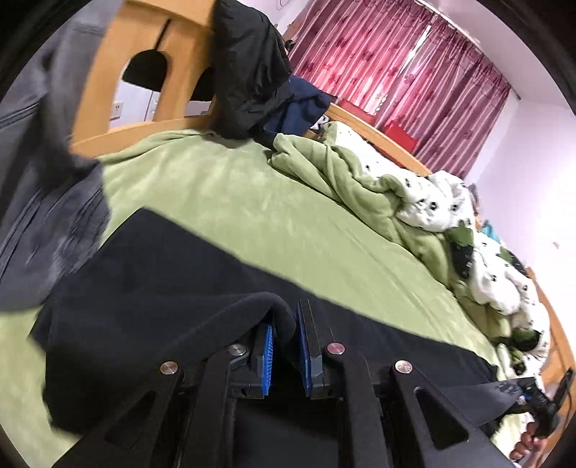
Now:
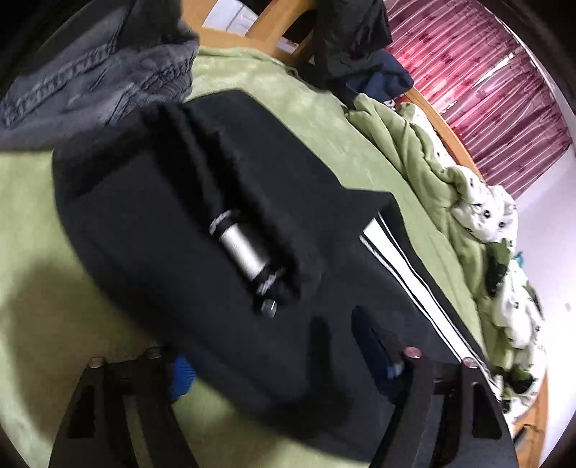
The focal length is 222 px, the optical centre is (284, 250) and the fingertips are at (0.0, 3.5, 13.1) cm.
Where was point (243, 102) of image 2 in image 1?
[147, 220]
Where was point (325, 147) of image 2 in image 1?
[237, 219]
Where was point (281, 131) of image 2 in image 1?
[182, 238]
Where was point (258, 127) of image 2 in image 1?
[160, 247]
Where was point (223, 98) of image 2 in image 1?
[130, 224]
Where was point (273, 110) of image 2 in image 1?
[177, 212]
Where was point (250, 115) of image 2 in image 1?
[154, 232]
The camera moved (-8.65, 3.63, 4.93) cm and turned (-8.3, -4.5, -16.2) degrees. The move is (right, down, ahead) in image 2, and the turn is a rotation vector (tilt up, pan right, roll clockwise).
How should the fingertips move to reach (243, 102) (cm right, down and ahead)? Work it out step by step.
In image 1: (147, 220)
Lens distortion: too large to triangulate
Depth ≈ 17.8 cm
Right of the camera ≈ -4.0 cm
Down from the camera ≈ -14.4 cm
From the fingertips = (right, down, depth) - fingertips = (-4.0, -14.4, 17.8) - (0.0, 3.5, 13.1) = (-4.0, -17.9, 4.7) cm
Between the fingers? no
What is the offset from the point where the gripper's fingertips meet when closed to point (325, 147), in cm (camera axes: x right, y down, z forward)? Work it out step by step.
In image 1: (237, 219)
Lens distortion: too large to triangulate
Depth ≈ 29.6 cm
Right of the camera ≈ 6.1 cm
Down from the camera ≈ -15.1 cm
From the fingertips = (right, down, depth) - fingertips = (6.1, -15.1, 29.6) - (0.0, 3.5, 13.1) = (6.1, -18.6, 16.5) cm
Between the fingers? no
